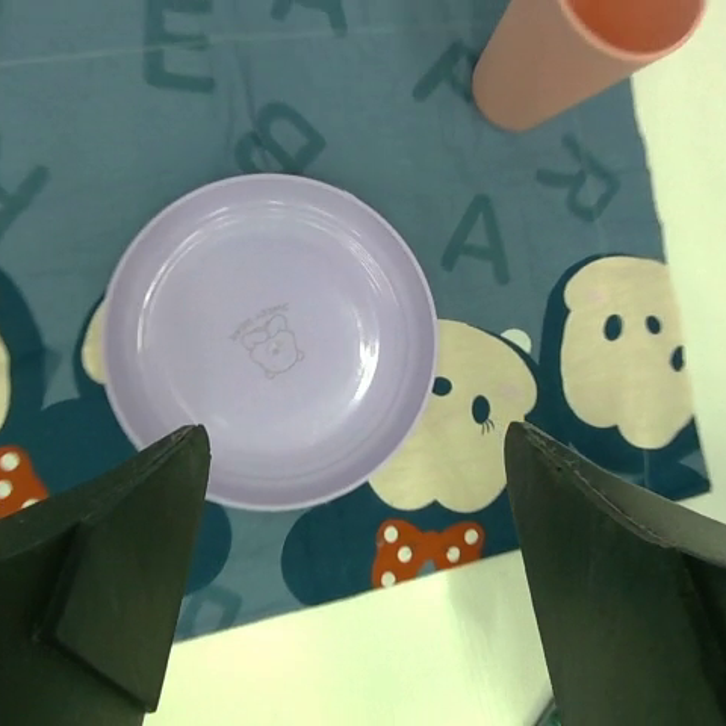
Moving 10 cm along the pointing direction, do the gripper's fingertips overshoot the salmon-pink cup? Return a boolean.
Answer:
false
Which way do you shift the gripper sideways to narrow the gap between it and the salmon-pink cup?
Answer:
right
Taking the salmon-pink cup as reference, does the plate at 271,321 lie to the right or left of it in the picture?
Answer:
left
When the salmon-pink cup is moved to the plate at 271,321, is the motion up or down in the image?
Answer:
down
